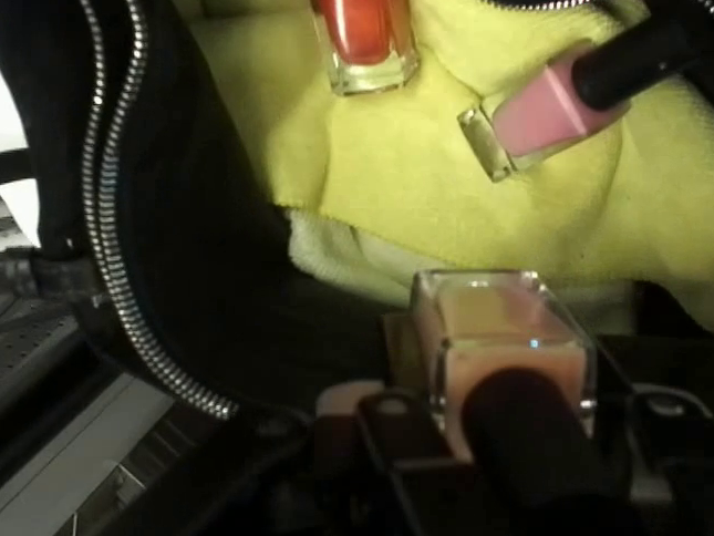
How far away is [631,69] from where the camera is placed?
0.225 metres

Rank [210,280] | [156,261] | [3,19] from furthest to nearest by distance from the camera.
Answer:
[210,280] > [156,261] > [3,19]

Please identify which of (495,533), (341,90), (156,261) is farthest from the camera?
(341,90)

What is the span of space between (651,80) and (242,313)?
137 millimetres

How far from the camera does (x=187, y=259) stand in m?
0.237

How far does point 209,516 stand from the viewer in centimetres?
9.9

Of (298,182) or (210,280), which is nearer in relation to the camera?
(210,280)

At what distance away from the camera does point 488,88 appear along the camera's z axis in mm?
266

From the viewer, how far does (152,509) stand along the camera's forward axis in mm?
101

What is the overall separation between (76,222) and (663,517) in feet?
0.589

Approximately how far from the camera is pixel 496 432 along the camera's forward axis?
117 mm

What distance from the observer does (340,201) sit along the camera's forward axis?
30.1 centimetres

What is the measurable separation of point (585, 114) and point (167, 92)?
0.121 m

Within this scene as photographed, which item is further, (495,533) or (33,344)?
(33,344)

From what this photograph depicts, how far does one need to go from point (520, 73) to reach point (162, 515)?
0.655 feet

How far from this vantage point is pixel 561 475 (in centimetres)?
10.6

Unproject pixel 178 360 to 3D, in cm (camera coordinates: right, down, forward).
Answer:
(-4.8, 2.5, 21.8)

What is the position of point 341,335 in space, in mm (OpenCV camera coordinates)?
(-5, 22, 265)

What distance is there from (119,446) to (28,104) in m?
0.925

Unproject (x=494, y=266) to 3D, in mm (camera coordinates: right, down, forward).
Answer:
(50, -1, 298)

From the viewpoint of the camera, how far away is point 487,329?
13.7 cm

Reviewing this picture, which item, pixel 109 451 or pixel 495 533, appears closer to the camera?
pixel 495 533
